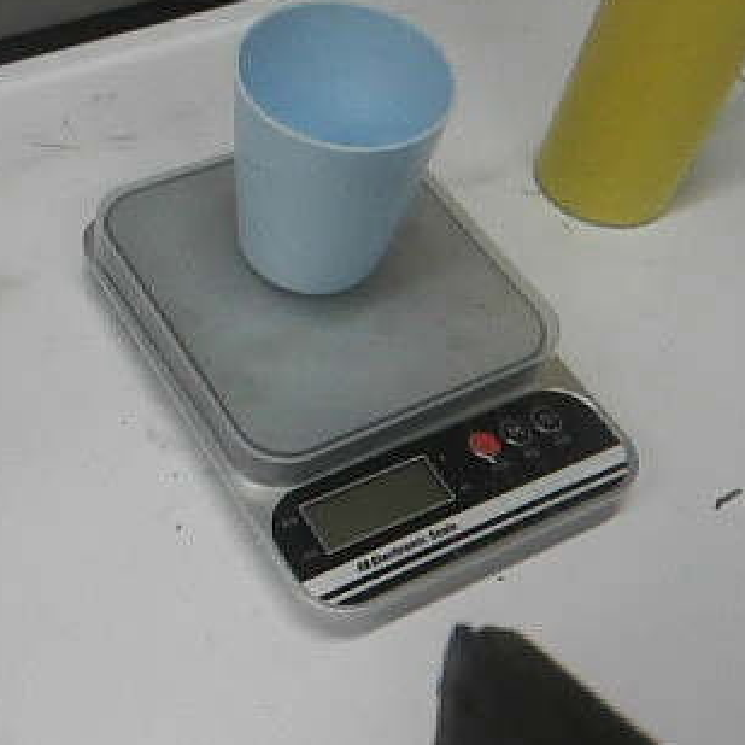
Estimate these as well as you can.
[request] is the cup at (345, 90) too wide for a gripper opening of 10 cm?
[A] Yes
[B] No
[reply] B
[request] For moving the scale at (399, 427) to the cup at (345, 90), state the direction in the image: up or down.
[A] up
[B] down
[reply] A
